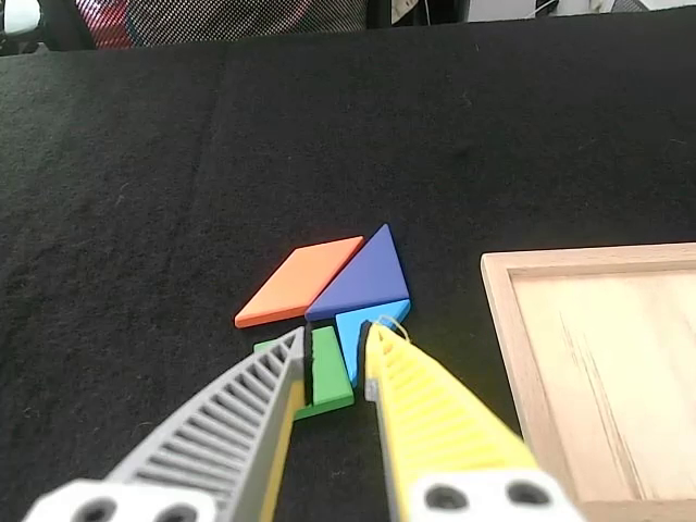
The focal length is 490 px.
Given the surface at (552, 117) and the green square at (323, 375), return the one closer to the camera.
the green square at (323, 375)
Tell me the distance from the camera to the surface at (186, 504).
~70mm
i need the depth for the surface at (608, 237)
~245mm
is the surface at (185, 231) closer than 200mm to the camera
(Y/N)
N
distance from camera to the surface at (179, 257)?
~250mm
